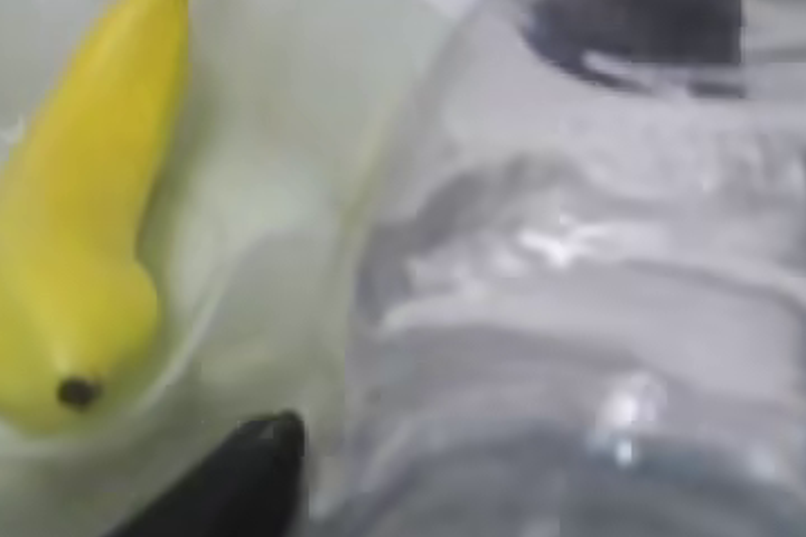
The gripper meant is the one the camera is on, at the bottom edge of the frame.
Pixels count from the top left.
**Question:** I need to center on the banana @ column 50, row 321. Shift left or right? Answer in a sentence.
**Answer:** Measured against the claw, the banana @ column 50, row 321 lies left.

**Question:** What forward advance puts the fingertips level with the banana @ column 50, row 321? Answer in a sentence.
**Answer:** The gripper's remaining advance to be level with the banana @ column 50, row 321 is 5.3 centimeters.

